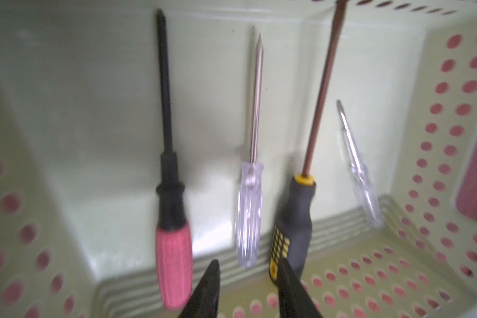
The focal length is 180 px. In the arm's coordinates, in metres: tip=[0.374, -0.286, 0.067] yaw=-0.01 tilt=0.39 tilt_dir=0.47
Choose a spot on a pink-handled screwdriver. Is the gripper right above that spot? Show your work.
Pink-handled screwdriver: at (173, 261)
Going straight down, the gripper lands at: (230, 214)
Offset right in the picture: about -0.042 m
Offset up in the picture: about -0.012 m
Picture right, in the arm's axes = (cos(yaw), sin(yaw)) = (cos(-0.01), sin(-0.01)) = (1.000, -0.010)
Picture up, in the arm's axes = (-sin(yaw), cos(yaw)) = (0.010, 1.000)
Move = offset right * picture right + offset up * picture up = -0.042 * (1.000, -0.010) + (-0.012) * (0.010, 1.000) = (-0.042, -0.012) m
New position = tip + move = (0.374, -0.286) + (-0.042, -0.012) = (0.332, -0.298) m
Length of the move = sqrt((-0.042)^2 + (-0.012)^2) = 0.044 m
Lined up (within 0.02 m)? 0.044 >= 0.02, so no
